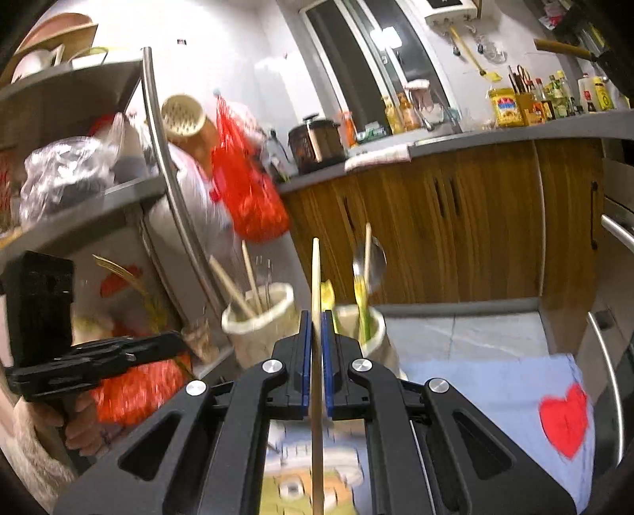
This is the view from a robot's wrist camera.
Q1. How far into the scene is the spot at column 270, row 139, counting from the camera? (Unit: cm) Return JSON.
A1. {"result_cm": 118.8}

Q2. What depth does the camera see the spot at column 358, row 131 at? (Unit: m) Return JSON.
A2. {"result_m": 1.478}

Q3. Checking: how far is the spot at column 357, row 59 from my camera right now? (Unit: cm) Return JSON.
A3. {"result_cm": 124.8}

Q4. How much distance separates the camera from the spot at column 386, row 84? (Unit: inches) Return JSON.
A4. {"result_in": 49.3}

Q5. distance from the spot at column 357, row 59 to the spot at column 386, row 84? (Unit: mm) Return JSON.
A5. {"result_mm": 294}

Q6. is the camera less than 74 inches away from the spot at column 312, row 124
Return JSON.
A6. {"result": true}

